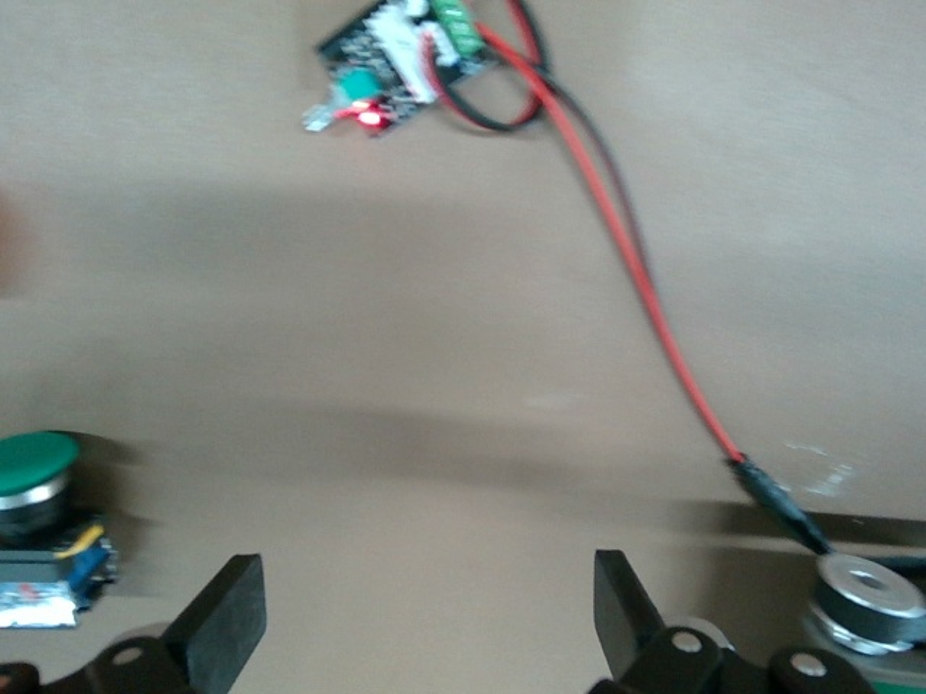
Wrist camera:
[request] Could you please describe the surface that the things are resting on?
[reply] A plain beige surface
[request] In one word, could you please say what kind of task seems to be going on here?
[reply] Electronics
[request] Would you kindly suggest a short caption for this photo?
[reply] Robot gripper near wired electronic parts
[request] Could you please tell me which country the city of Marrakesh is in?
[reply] Morocco
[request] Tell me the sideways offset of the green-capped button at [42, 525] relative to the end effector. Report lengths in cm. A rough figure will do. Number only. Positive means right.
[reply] -16
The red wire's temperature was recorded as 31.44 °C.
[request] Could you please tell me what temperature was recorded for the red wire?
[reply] The red wire's temperature was recorded as 31.44 °C.
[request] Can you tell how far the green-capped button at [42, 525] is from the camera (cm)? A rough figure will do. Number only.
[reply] 23
